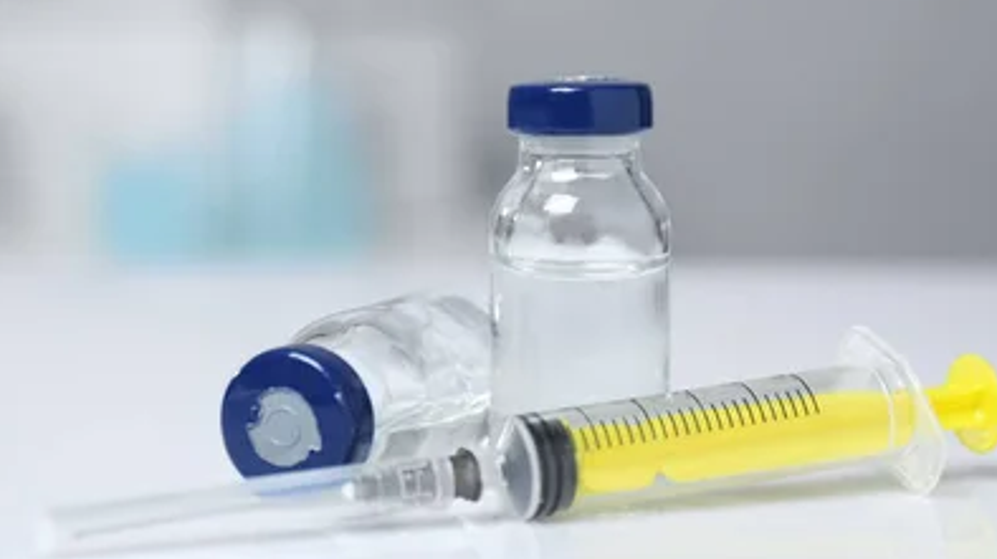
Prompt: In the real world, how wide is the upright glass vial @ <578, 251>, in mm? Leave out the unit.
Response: 25

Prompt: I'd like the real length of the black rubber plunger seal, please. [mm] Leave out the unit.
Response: 12

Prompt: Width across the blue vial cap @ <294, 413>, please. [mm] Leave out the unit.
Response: 20

